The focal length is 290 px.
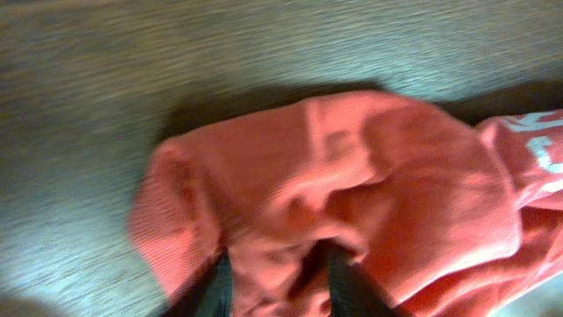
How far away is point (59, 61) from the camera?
0.07m

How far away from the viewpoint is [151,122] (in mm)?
90

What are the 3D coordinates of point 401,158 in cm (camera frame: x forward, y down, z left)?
(10.2, 0.0, -4.3)

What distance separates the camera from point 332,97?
98 millimetres

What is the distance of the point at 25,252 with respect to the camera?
0.09 m

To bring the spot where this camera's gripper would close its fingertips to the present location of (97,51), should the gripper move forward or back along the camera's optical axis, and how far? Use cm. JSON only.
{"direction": "back", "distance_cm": 1.8}

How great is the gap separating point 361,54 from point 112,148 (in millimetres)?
91

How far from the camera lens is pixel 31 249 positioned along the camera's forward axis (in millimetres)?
94

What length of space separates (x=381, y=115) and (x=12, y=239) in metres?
0.13

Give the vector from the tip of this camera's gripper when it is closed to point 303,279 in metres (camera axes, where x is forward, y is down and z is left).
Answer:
(0.001, 0.007, -0.008)

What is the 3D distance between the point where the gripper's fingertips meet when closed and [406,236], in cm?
4.4

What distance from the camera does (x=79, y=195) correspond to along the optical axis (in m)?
0.09

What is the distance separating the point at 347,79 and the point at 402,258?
0.07m

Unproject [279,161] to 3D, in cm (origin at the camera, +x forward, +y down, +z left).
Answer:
(8.9, 0.1, 0.1)

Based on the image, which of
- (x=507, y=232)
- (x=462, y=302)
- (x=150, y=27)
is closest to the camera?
(x=150, y=27)

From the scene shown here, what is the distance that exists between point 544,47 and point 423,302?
0.440ft

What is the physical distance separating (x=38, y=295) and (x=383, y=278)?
0.12 metres

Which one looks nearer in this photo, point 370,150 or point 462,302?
point 370,150

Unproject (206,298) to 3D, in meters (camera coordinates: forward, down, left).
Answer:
(0.065, 0.032, 0.017)

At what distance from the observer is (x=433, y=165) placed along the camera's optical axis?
0.330ft

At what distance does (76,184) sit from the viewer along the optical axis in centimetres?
9.0

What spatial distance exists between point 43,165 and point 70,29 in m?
0.04

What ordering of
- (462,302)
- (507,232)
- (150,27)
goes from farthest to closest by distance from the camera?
(462,302), (507,232), (150,27)

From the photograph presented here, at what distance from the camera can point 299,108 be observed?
9.3 centimetres

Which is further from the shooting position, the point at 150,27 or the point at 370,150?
the point at 370,150

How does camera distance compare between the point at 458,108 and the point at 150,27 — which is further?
the point at 458,108

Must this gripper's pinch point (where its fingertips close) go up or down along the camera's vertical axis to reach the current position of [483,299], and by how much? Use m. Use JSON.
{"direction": "down", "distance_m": 0.030}
